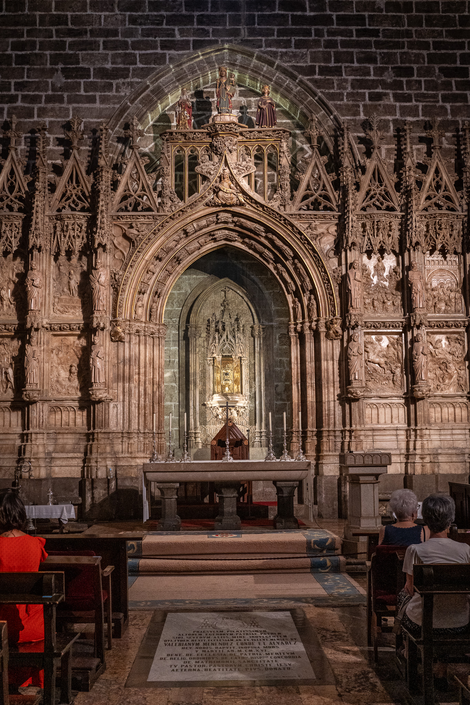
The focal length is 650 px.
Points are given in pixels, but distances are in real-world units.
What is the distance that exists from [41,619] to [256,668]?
1.74m

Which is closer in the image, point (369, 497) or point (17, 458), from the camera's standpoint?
point (369, 497)

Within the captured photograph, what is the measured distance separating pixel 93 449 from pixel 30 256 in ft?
13.5

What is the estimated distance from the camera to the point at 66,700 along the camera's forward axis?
4.51 m

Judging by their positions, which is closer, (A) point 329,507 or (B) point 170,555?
(B) point 170,555

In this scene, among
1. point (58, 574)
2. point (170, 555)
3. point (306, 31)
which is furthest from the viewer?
point (306, 31)

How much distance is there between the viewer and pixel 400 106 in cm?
1469

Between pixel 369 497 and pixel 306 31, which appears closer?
pixel 369 497

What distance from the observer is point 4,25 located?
14.6 metres

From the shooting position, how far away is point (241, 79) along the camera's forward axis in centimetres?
1551

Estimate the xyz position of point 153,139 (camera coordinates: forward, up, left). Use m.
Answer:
(15.34, 5.04, 1.93)

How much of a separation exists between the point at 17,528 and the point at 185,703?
1.70 metres

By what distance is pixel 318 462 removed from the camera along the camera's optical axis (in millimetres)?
13336

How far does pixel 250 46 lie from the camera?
587 inches

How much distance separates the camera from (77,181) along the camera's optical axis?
13797 mm

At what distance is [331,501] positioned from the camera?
13008 millimetres

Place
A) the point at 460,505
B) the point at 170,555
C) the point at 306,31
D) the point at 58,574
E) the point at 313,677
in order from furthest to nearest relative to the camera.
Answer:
1. the point at 306,31
2. the point at 460,505
3. the point at 170,555
4. the point at 313,677
5. the point at 58,574

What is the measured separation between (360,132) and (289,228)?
115 inches

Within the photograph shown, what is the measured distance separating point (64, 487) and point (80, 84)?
29.1ft

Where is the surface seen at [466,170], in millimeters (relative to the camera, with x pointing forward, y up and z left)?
(13852, 3887, -4940)

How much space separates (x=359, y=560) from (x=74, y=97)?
11.5 meters

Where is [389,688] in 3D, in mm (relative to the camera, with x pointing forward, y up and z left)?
(4809, -2486, -1142)

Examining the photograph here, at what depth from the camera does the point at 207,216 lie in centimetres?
1405
